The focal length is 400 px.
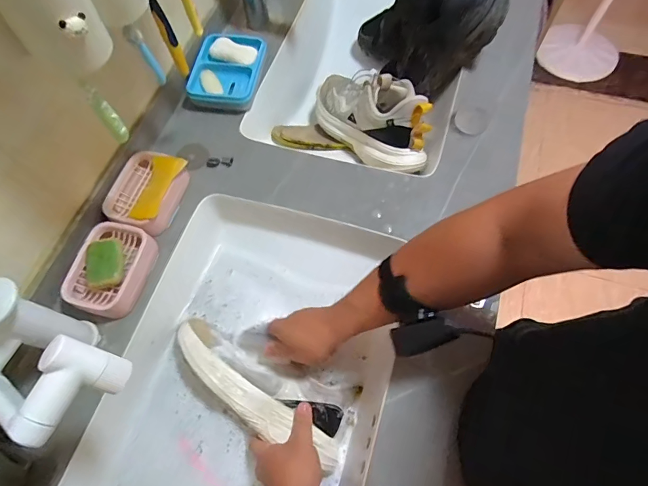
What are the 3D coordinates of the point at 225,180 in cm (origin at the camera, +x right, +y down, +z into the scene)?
(-15.6, -9.9, 63.3)

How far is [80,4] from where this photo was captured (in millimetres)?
331

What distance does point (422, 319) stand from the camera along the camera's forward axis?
433 millimetres

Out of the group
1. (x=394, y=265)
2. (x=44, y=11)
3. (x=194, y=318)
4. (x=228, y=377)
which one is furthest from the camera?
(x=194, y=318)

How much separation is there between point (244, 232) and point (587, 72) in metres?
1.98

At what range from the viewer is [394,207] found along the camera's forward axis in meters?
0.61

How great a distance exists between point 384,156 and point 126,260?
0.43m

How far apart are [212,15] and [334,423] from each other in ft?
2.43

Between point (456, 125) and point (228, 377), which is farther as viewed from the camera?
point (456, 125)

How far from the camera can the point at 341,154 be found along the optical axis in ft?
2.48

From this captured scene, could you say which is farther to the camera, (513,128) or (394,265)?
(513,128)

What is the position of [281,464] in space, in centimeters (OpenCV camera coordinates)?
(-4.9, 25.0, 45.2)

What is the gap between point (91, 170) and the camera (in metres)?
0.58

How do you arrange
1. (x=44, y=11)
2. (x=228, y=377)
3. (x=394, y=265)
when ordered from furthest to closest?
(x=228, y=377) → (x=394, y=265) → (x=44, y=11)

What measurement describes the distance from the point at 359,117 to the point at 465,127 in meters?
0.18

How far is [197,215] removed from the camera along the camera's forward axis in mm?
623

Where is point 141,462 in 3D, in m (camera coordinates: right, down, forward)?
(-0.244, 0.293, 0.535)

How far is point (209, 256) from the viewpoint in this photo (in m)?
0.64

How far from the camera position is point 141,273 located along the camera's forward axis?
1.881 feet

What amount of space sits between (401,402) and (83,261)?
46.4 centimetres

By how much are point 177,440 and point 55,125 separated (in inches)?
17.52

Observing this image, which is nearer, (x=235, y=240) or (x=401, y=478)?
(x=401, y=478)

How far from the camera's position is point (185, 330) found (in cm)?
59.2
